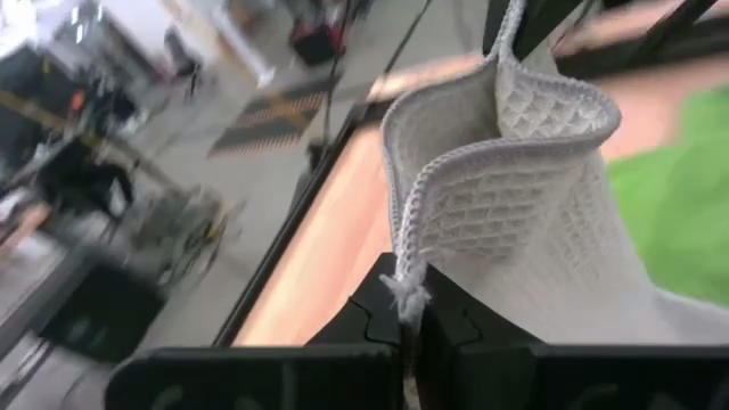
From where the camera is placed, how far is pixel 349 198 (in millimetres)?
641

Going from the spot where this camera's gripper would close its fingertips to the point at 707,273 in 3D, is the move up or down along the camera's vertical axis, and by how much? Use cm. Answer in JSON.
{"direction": "down", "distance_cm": 3.7}

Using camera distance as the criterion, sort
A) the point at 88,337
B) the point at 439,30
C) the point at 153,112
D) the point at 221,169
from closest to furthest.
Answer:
the point at 88,337 < the point at 439,30 < the point at 221,169 < the point at 153,112

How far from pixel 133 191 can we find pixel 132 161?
0.301 metres

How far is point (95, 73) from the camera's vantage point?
422.8 centimetres

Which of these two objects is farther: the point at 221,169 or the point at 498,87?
the point at 221,169

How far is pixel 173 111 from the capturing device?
16.526 ft

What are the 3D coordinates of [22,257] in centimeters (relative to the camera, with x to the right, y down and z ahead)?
(-223.1, 32.2, 235.7)

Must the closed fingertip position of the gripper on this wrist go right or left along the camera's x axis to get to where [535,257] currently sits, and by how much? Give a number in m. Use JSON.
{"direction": "right", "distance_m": 0.053}

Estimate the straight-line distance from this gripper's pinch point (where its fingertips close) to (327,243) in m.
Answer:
0.488

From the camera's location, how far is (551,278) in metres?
0.144

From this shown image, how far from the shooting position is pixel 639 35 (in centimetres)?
52.0

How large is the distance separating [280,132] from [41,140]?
1635mm

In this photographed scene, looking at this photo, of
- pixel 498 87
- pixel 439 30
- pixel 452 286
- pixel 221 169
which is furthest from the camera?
pixel 221 169

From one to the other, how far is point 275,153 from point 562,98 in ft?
10.111

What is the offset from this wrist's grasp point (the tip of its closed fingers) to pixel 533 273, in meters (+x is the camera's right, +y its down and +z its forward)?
(0.053, 0.006, 0.030)

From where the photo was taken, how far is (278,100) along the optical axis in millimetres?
3840

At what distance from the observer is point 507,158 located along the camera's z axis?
10.7 cm

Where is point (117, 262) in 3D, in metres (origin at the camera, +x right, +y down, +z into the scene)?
(-1.587, 0.346, 2.321)

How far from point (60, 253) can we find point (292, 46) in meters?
2.636

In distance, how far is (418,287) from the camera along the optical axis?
8.2cm

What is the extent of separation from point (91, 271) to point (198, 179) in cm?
150.1

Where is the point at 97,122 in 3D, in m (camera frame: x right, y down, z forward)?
(-1.856, -0.589, 2.505)

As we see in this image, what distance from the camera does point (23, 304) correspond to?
2.127 m

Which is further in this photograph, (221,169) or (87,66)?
(87,66)

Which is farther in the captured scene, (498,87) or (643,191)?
(643,191)

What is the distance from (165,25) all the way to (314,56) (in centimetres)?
246.7
